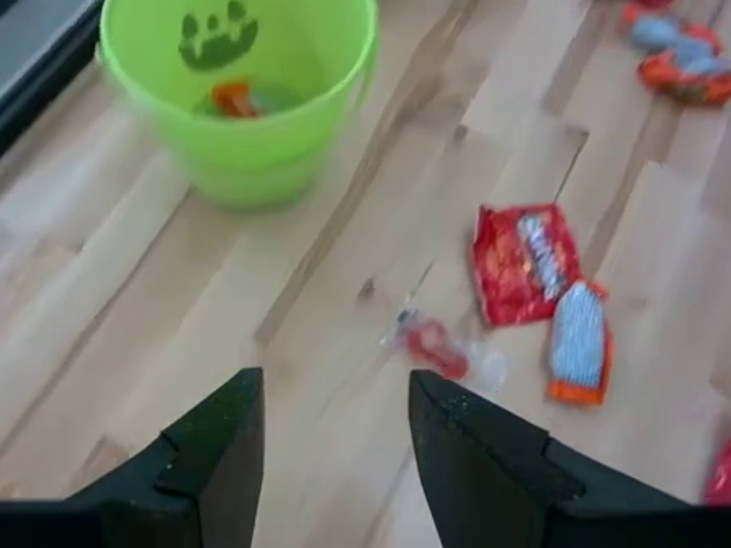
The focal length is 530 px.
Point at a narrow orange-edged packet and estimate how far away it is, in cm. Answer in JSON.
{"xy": [583, 337], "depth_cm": 32.1}
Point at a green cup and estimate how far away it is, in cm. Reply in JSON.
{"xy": [182, 46], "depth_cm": 35.4}
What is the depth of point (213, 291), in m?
0.35
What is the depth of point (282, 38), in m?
0.37
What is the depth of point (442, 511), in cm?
8.9
